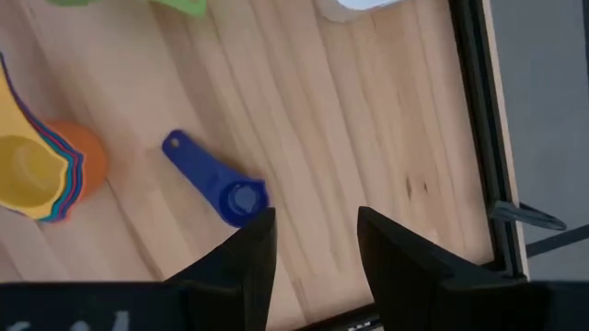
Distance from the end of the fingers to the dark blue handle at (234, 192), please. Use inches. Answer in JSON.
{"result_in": 8.2}

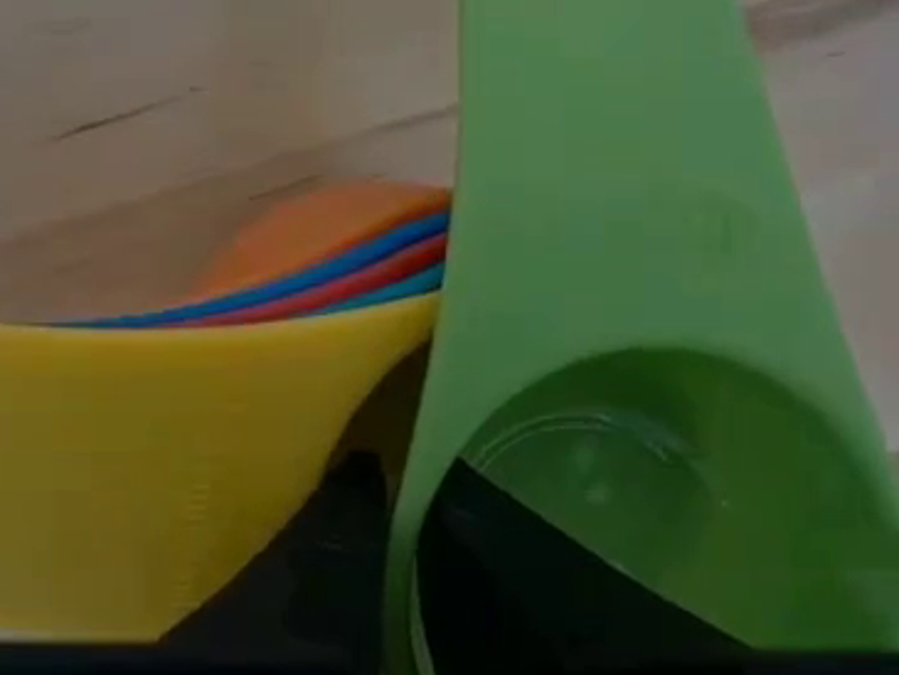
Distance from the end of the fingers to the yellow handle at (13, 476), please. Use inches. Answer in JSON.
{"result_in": 2.0}

